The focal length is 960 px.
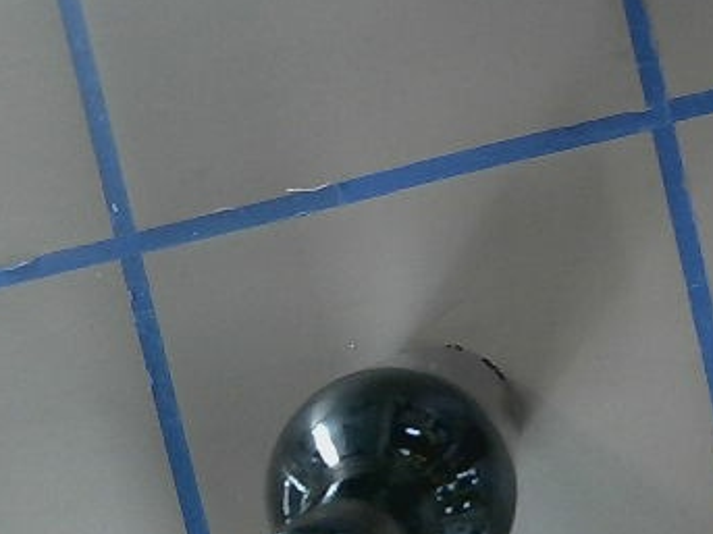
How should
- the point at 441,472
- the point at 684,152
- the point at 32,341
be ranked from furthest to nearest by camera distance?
the point at 32,341 → the point at 684,152 → the point at 441,472

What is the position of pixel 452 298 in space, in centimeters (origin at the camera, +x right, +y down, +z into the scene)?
(4.2, 1.4, 42.1)

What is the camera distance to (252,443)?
1.441ft

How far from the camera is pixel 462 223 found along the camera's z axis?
1.377ft

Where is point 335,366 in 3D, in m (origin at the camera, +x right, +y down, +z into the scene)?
(-0.009, 0.045, 0.431)

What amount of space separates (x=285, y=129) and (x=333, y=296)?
76 millimetres

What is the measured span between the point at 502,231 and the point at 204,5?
165 mm

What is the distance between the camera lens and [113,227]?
45.1 centimetres

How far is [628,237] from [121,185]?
0.743ft

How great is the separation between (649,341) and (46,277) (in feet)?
0.891

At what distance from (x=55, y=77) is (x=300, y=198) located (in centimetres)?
12.3

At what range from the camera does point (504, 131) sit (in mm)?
416

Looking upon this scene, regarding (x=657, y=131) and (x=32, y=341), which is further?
(x=32, y=341)

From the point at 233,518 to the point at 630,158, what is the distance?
9.40 inches

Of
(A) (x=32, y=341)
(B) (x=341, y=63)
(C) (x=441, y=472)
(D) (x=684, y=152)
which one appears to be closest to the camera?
(C) (x=441, y=472)

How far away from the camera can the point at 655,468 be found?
40.4 cm

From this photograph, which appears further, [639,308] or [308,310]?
[308,310]

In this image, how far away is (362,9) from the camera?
42.8 cm

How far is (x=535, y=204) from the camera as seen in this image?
1.356ft

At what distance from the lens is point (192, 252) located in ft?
1.456

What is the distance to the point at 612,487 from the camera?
1.337 ft

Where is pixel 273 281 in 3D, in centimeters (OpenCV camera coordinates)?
(-3.6, 0.7, 43.7)

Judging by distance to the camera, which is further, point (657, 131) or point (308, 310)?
point (308, 310)
